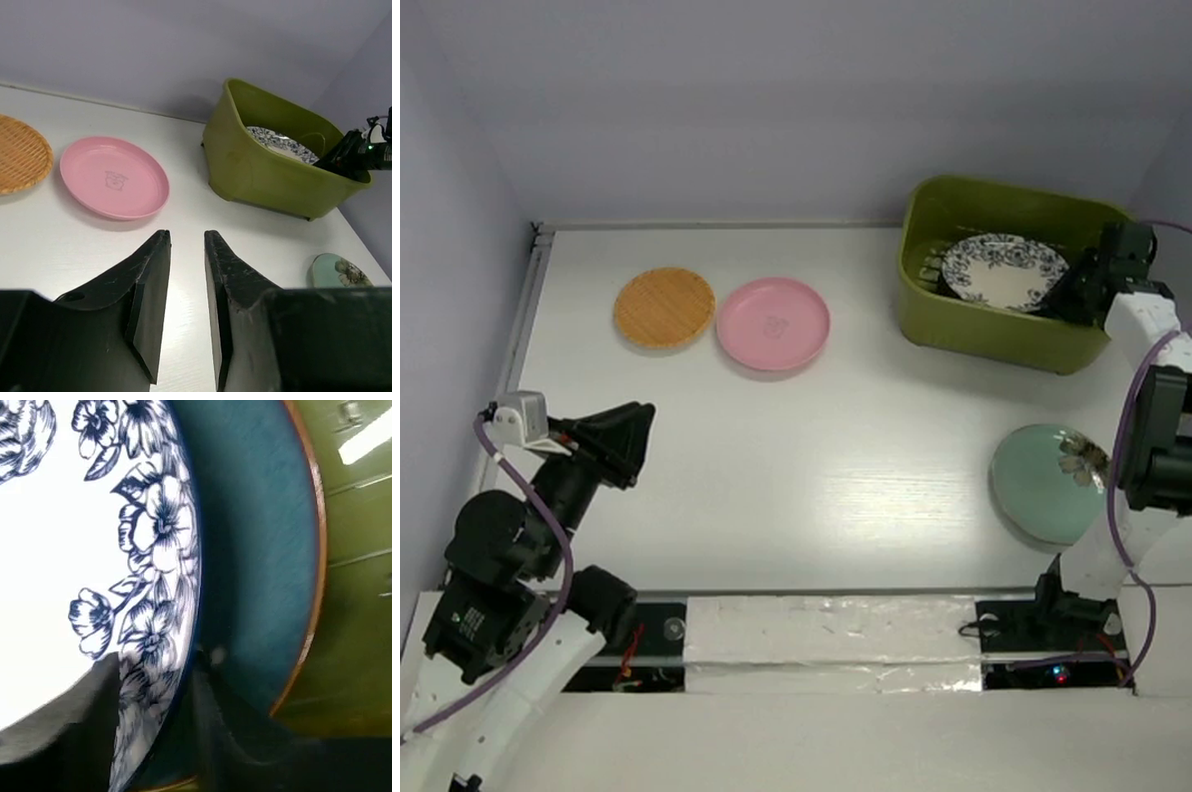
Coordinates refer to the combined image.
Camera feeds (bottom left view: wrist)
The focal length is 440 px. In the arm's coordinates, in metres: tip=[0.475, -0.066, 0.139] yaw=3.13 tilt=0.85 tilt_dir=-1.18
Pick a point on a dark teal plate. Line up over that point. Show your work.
Dark teal plate: at (257, 500)
Going straight down, the gripper lands at: (154, 661)
Error right in the image ~ 0.029 m
Error up in the image ~ 0.053 m
Image right, in the arm's axes = (cos(yaw), sin(yaw)) = (cos(3.13), sin(3.13)) = (-1.000, 0.012)
Image up, in the arm's axes = (-sin(yaw), cos(yaw)) = (-0.012, -1.000)
Move = error right * image right + error up * image up = 0.029 * (-1.000, 0.012) + 0.053 * (-0.012, -1.000) = (-0.030, -0.053) m
Target = tip + move = (0.475, -0.066) + (-0.030, -0.053) = (0.445, -0.119) m
Length of the move = sqrt((-0.030)**2 + (-0.053)**2) = 0.061 m
Lined up before moving (within 0.02 m)? 0.061 >= 0.02, so no
